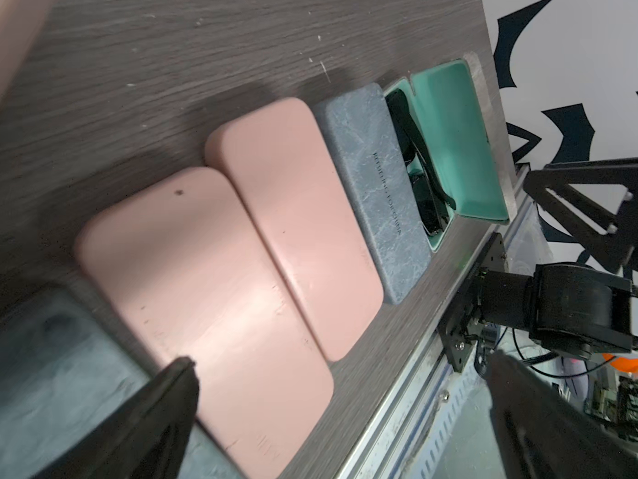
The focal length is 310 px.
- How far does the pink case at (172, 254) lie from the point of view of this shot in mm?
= 138
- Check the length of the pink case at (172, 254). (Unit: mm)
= 159
